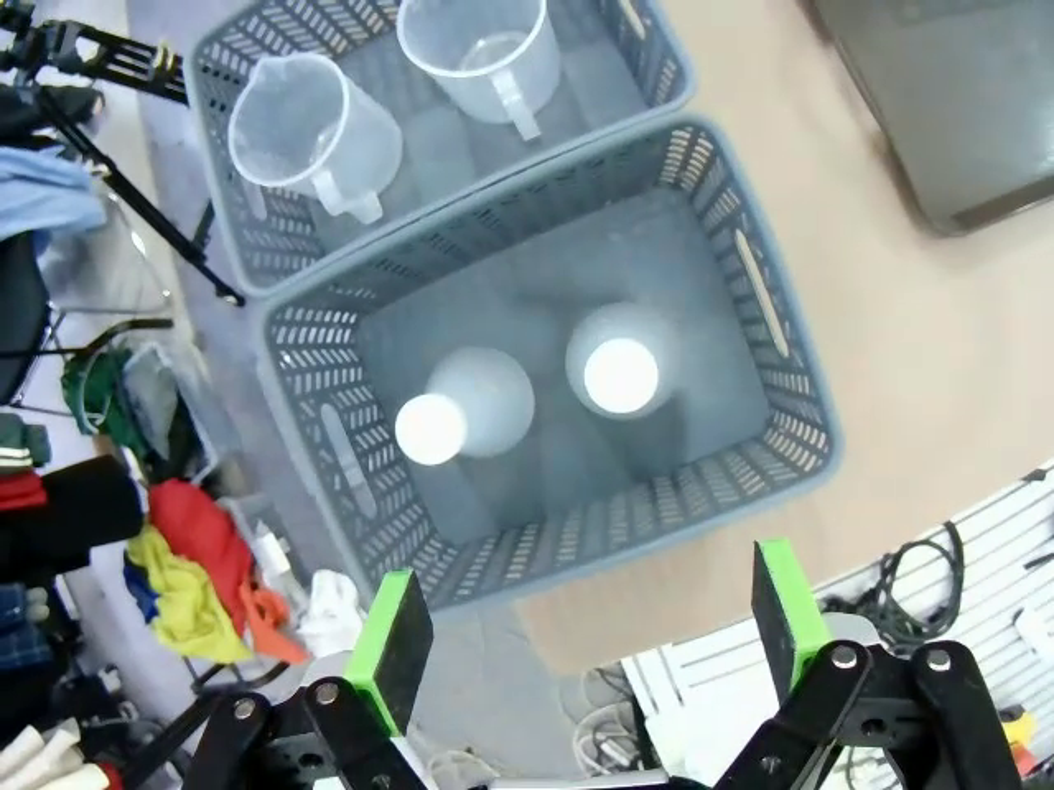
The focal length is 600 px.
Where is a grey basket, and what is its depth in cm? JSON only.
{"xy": [646, 214], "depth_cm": 42.5}
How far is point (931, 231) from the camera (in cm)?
39.3
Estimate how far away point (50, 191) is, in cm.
120.2
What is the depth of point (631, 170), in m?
0.36
